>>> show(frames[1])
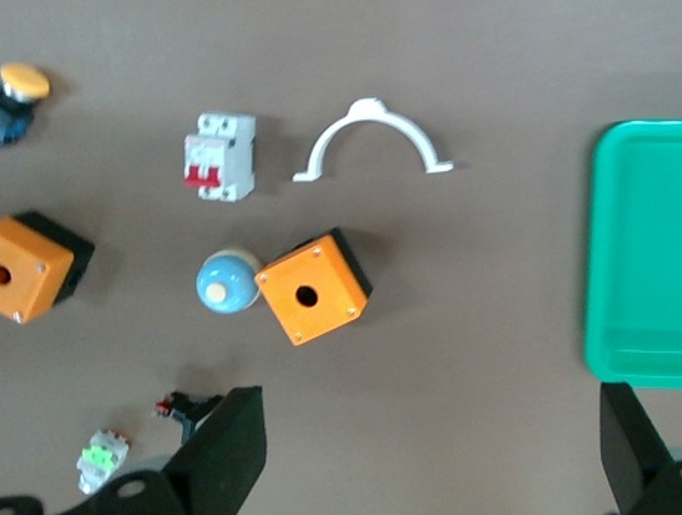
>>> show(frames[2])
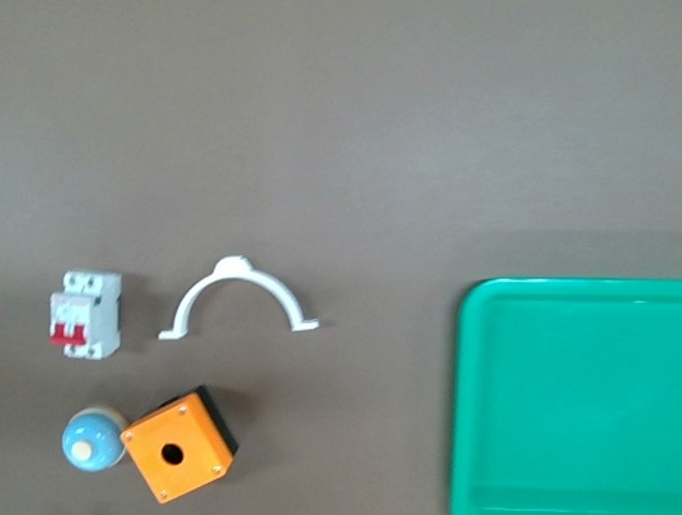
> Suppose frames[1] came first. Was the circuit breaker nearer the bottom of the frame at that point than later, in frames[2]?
no
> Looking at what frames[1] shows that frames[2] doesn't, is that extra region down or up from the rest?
down
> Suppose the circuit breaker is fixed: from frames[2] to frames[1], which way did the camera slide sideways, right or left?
left
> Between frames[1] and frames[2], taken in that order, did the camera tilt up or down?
up
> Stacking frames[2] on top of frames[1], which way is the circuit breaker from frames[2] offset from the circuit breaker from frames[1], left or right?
left
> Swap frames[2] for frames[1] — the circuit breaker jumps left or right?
right
